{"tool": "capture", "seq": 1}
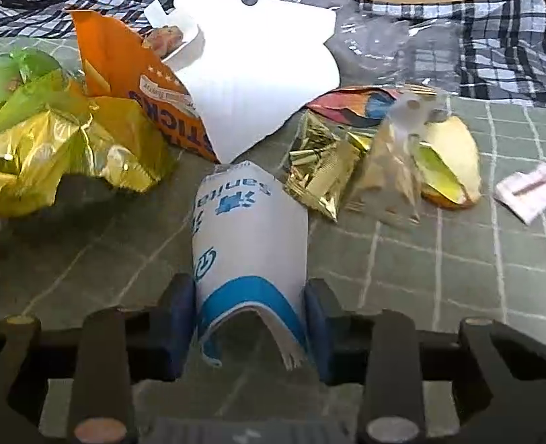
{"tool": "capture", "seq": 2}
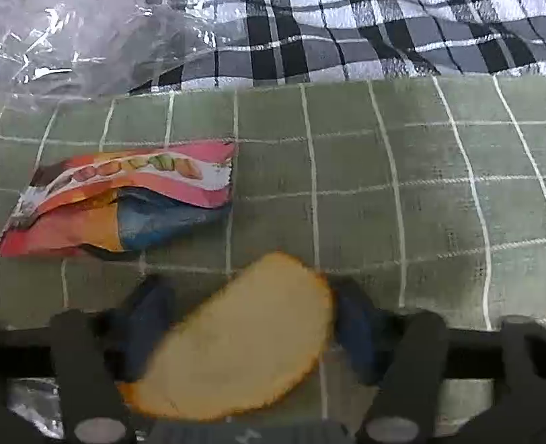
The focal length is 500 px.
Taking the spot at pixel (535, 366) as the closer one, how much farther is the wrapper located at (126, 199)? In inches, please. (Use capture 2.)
3

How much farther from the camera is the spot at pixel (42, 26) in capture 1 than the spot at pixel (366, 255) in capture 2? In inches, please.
13

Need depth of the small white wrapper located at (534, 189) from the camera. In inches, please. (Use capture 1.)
10

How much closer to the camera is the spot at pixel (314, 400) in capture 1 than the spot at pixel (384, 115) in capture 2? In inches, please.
2

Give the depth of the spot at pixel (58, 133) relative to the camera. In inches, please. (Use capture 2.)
8

